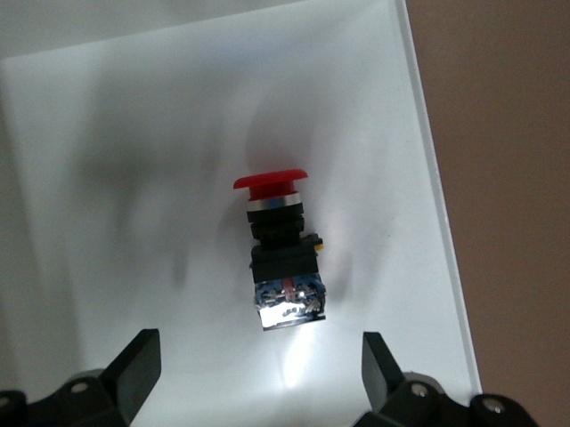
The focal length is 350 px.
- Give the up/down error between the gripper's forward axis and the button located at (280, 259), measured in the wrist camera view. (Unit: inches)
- 1.4 inches up
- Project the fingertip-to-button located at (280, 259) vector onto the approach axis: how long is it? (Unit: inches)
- 0.5 inches
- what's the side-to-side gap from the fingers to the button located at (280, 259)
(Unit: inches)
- 0.3 inches right
